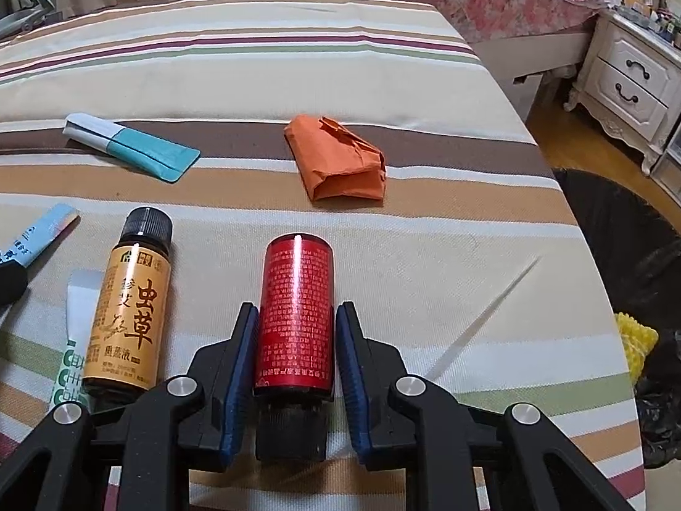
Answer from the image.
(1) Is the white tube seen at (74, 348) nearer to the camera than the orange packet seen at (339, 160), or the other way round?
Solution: The white tube.
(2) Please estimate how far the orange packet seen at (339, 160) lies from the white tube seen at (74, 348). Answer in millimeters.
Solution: About 126 mm.
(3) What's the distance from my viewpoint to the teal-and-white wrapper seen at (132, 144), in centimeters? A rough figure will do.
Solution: About 18 cm.
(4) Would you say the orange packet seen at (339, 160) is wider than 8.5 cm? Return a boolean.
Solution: False
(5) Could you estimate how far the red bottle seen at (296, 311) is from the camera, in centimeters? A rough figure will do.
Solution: About 11 cm.
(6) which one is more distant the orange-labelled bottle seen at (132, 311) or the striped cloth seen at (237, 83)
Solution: The striped cloth.
